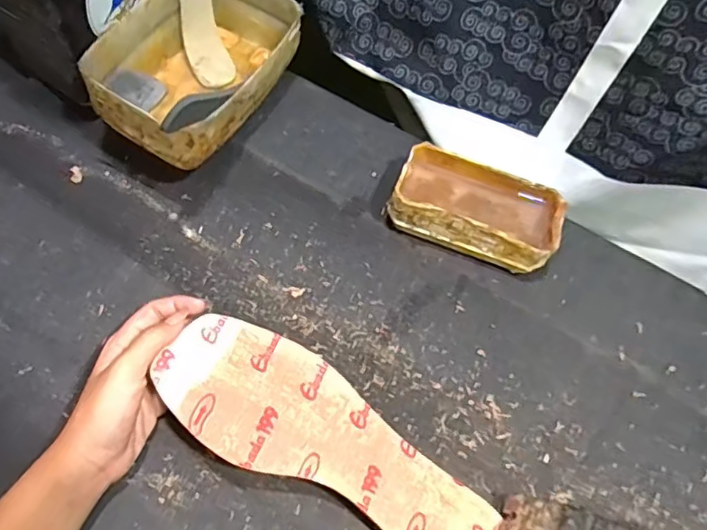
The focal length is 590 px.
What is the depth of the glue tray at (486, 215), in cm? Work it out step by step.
Edges: (396, 181), (560, 243)
Physical span ≈ 14.1 cm
Span in pixels = √((560 − 396)² + (243 − 181)²) = 175 px
Depth = focal length × physical span ÷ span in pixels = 590 × 14.1 ÷ 175 = 47.5 cm
